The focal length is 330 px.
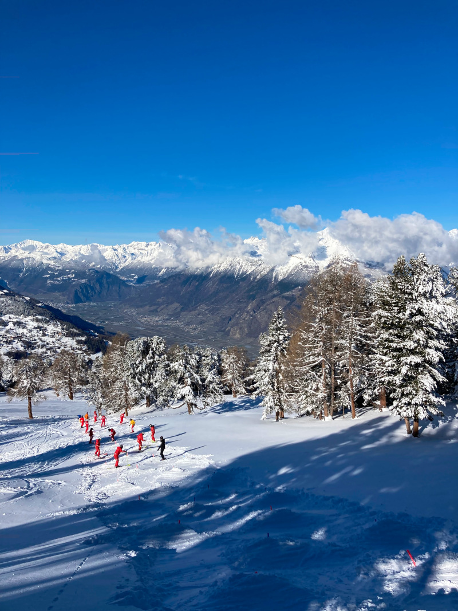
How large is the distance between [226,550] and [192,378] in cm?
3132

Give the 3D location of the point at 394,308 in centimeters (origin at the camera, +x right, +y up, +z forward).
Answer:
(1057, -18, 2077)

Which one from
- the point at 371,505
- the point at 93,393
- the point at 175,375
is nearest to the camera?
the point at 371,505

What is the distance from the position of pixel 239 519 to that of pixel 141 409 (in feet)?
125

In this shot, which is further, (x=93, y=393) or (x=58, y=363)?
(x=58, y=363)

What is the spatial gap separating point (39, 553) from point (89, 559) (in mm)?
1957

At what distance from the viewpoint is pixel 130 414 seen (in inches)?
1811

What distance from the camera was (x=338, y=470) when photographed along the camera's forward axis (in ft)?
55.0

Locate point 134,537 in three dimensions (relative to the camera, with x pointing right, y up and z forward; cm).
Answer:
(-333, -822, 1151)

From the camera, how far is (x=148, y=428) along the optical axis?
2997 cm

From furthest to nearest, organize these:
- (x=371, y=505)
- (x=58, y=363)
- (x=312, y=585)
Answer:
(x=58, y=363), (x=371, y=505), (x=312, y=585)

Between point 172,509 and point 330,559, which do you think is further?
point 172,509

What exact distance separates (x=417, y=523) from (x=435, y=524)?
55 cm

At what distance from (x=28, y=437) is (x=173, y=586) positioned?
26.7 metres

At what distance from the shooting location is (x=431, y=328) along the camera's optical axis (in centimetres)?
1989

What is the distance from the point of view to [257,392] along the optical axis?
111 feet

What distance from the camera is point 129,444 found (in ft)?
82.7

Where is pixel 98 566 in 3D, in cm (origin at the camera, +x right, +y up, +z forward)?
(-380, -760, 950)

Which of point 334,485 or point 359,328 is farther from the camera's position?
point 359,328

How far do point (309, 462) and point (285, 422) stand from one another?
14.0 m

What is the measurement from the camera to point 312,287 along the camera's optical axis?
92.6 feet

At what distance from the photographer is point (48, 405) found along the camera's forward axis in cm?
5472

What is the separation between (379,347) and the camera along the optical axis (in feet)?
72.3
